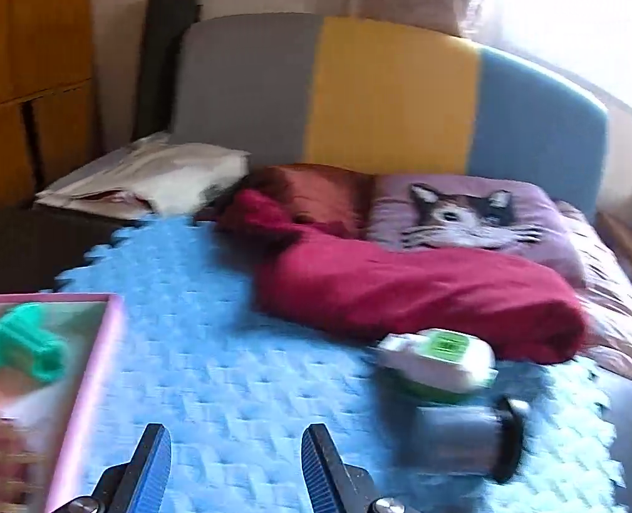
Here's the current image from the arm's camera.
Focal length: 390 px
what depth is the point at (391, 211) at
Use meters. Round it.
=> 0.73 m.
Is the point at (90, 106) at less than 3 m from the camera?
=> Yes.
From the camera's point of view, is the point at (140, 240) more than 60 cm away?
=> No.
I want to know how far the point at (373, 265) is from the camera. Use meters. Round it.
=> 0.35 m.
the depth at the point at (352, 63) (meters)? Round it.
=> 0.83 m.
